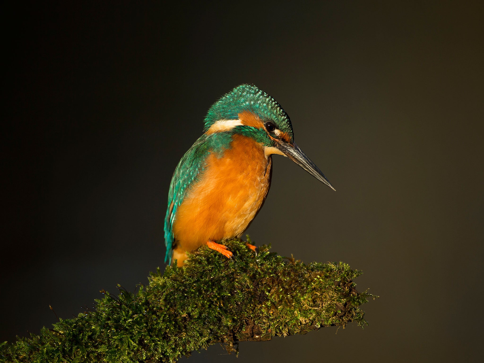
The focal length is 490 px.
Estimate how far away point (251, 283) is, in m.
0.23
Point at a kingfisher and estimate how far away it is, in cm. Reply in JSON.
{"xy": [228, 173], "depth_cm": 26.0}
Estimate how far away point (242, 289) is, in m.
0.23
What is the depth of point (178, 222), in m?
0.28
